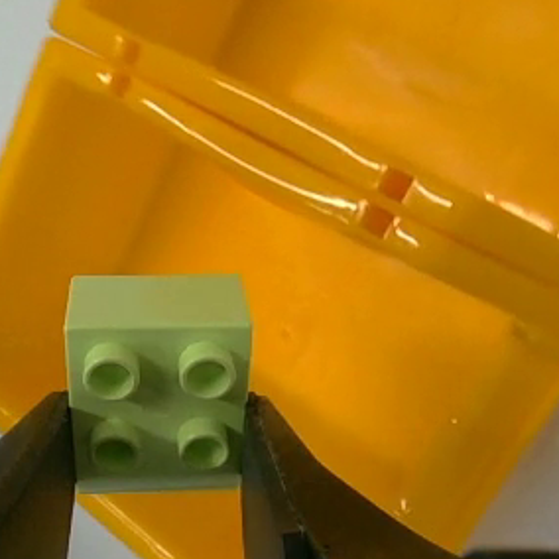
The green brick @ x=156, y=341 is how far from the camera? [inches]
5.0

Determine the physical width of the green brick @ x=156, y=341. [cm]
3.0

